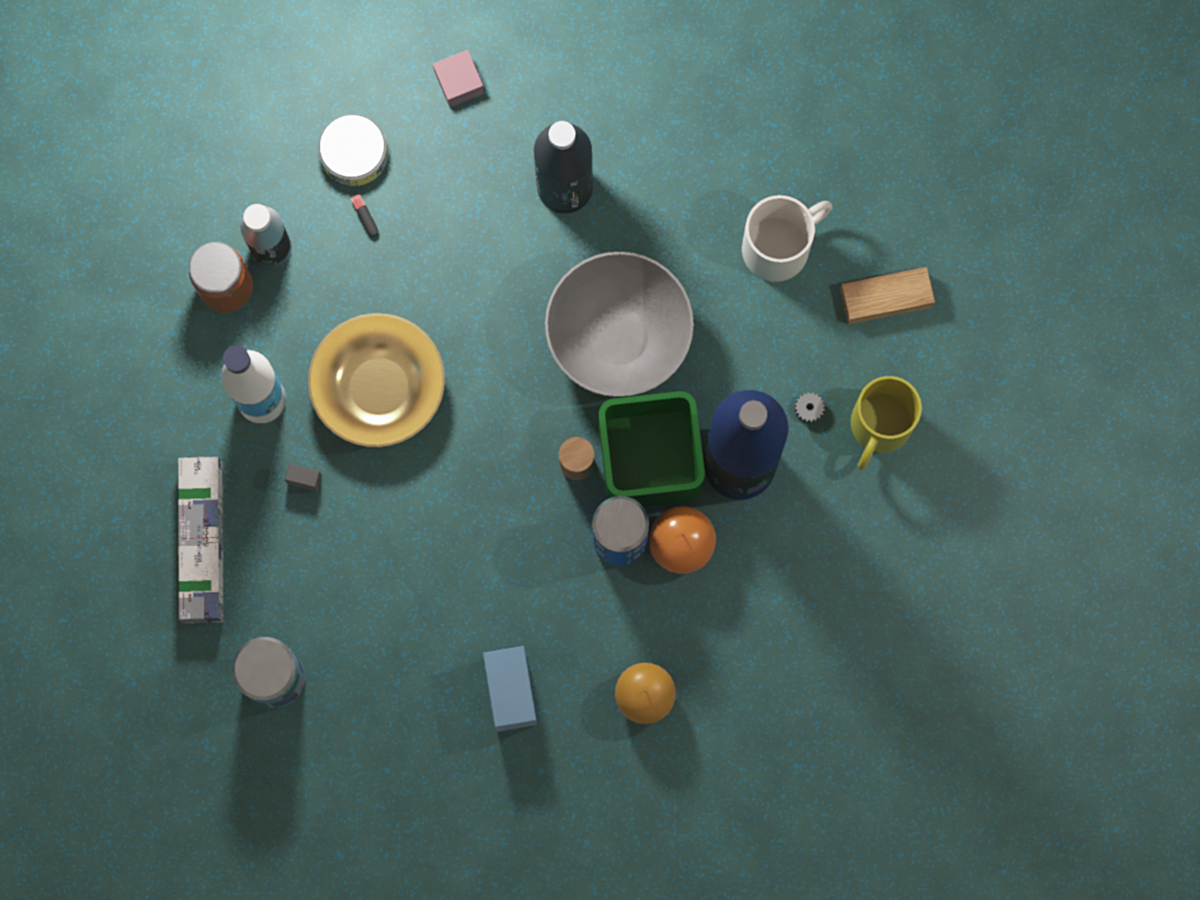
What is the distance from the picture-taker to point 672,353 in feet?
10.78

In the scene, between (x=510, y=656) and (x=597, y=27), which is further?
(x=597, y=27)

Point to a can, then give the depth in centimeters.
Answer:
(620, 530), 314.9 centimeters

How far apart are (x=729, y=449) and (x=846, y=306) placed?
13.86 inches

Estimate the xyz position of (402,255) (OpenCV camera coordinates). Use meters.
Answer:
(-0.245, -0.241, 3.337)

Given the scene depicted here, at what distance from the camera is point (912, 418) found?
10.730 feet

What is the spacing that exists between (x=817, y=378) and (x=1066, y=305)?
322 millimetres

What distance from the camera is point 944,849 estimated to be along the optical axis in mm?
3200

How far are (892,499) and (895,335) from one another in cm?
20.5

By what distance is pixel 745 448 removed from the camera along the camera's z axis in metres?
3.03

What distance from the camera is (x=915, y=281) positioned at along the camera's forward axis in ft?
10.83

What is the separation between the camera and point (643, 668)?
318.5 cm

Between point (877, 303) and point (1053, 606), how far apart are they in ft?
1.40

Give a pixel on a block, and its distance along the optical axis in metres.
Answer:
[303, 477], 3.253 metres

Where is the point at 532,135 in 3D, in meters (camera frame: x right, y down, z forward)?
(-0.084, -0.393, 3.366)

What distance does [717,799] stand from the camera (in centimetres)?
321.1

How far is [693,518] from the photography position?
320.6 centimetres
